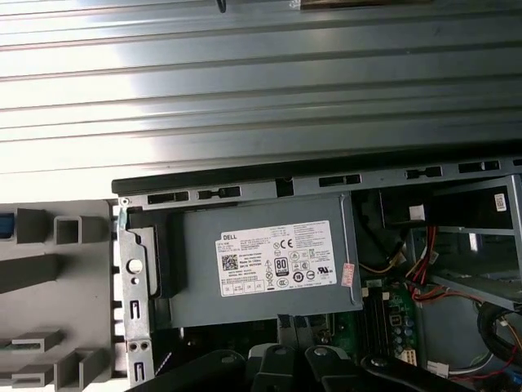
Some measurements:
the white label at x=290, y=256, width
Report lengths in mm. around 41 millimetres
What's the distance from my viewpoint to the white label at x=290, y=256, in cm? around 21.5 centimetres
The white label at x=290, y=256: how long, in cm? around 7.6 centimetres
